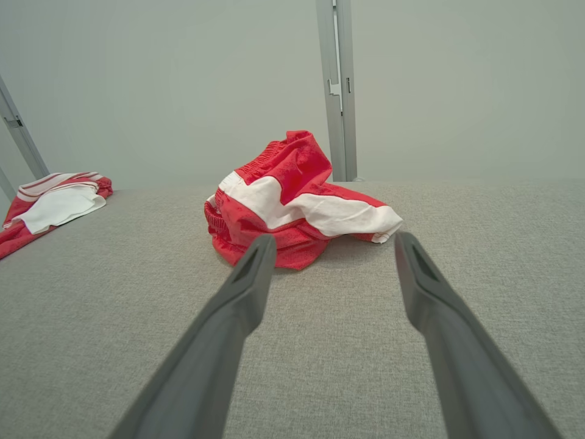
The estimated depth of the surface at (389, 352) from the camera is 21.9 cm.
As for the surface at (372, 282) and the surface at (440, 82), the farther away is the surface at (440, 82).
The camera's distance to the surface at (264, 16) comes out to 70.3 cm.
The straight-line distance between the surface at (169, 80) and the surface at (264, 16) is 31.3 cm.
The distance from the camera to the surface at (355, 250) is 31.9 cm.
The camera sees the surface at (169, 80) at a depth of 83.9 cm.
